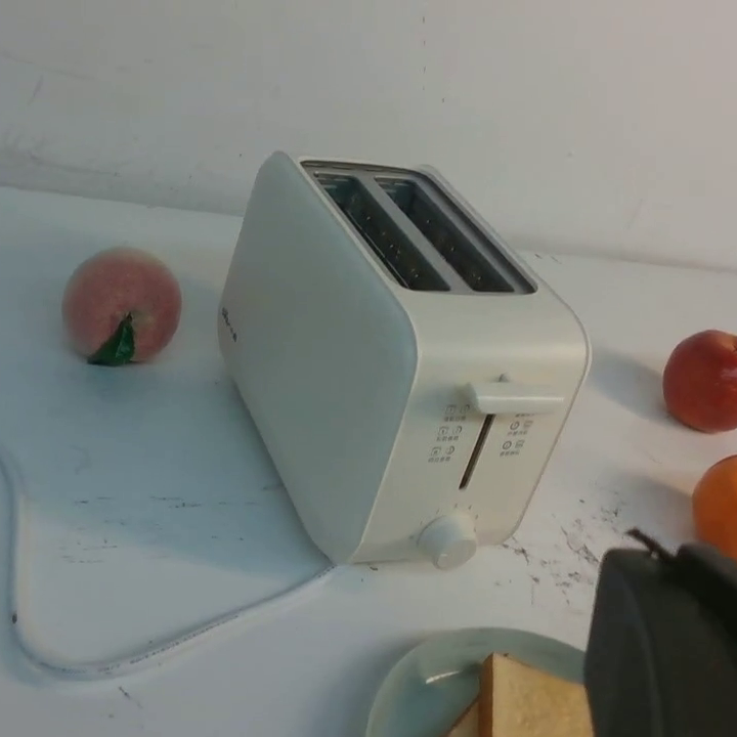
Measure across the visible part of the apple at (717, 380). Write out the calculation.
Real span ≈ 7.8 cm
Opposite edges: (717, 331), (717, 431)
Span in the image = 431 − 331 = 100 px
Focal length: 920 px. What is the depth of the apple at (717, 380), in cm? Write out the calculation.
Depth = focal length × real span ÷ span in the image = 920 × 7.8 ÷ 100 = 71.8 cm
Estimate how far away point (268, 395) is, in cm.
55.4
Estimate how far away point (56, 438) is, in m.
0.544
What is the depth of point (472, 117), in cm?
85.1
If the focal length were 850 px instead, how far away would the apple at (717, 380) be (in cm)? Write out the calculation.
Depth = focal length × real span ÷ span in the image = 850 × 7.8 ÷ 100 = 66.3 cm
